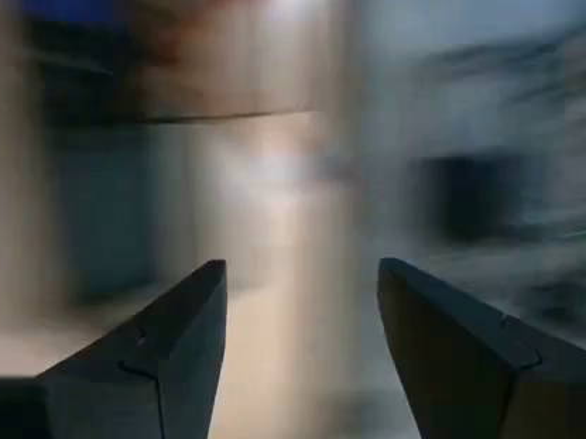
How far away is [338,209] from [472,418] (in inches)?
15.57

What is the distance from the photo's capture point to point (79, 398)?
1.46 inches

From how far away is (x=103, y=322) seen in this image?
272 mm

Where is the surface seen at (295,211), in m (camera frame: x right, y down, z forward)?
(0.002, -0.008, 0.411)

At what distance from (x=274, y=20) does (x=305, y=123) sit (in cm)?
9.1

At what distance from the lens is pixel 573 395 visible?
5.3cm

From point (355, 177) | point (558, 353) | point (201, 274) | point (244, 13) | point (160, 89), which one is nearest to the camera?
point (558, 353)

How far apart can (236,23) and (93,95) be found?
13.3 centimetres

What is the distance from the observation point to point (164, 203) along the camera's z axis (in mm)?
299

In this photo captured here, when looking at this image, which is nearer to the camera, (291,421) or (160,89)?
(160,89)

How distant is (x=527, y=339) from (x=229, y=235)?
0.291m

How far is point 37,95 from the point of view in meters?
0.230

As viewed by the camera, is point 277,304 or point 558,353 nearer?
point 558,353

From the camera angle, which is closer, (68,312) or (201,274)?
(201,274)

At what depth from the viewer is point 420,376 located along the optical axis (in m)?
0.088

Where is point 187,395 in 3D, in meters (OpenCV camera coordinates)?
(-0.016, 0.027, 0.070)

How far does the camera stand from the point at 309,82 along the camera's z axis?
0.413 metres

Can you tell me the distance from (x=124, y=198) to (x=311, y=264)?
20.8 centimetres

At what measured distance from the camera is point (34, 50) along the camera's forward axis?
0.743ft

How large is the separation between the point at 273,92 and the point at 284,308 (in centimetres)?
18.6

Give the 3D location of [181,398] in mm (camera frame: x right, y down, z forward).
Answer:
(-16, 26, 67)

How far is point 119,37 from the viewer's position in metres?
0.263

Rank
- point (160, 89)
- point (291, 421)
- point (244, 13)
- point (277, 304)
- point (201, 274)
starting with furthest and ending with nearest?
point (291, 421), point (277, 304), point (244, 13), point (160, 89), point (201, 274)
